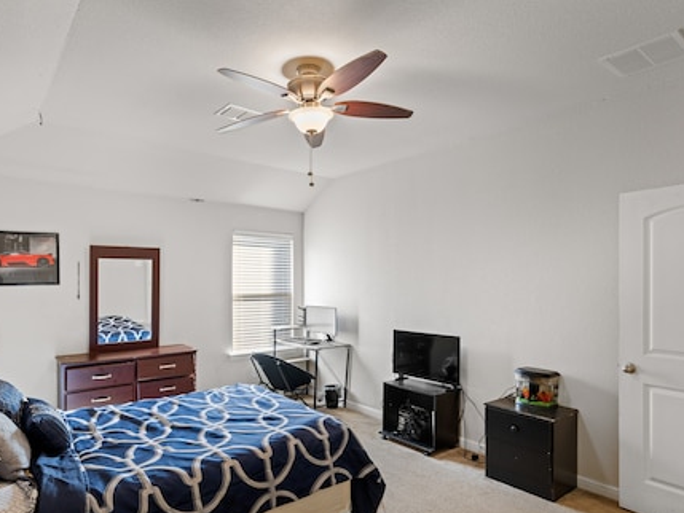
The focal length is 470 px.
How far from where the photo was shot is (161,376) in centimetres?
450

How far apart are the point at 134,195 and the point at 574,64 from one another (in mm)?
4030

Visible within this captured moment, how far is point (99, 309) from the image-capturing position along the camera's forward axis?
4.49 metres

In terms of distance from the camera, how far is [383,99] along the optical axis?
3.23m

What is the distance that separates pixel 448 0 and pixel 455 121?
1657mm

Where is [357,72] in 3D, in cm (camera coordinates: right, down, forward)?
(6, -83, 220)

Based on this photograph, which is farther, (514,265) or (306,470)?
(514,265)

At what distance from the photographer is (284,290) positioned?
19.9 ft

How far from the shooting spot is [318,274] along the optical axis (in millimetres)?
5924

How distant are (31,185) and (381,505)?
13.3 feet

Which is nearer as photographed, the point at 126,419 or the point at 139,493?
the point at 139,493

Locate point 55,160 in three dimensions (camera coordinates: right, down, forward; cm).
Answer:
(-253, -84, 402)

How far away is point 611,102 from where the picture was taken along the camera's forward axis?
135 inches

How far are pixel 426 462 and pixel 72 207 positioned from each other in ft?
13.1

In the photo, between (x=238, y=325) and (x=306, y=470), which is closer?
(x=306, y=470)

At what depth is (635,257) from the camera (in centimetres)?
312

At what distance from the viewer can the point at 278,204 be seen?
5857 mm

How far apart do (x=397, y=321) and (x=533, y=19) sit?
3.05 metres

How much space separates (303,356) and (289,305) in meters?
0.69

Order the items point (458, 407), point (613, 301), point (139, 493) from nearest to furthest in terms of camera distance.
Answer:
point (139, 493)
point (613, 301)
point (458, 407)

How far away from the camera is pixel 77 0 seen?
1.81 meters

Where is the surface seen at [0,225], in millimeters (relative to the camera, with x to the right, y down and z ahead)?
(-3036, -275, 3989)

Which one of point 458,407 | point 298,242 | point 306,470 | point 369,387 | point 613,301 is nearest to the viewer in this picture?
point 306,470
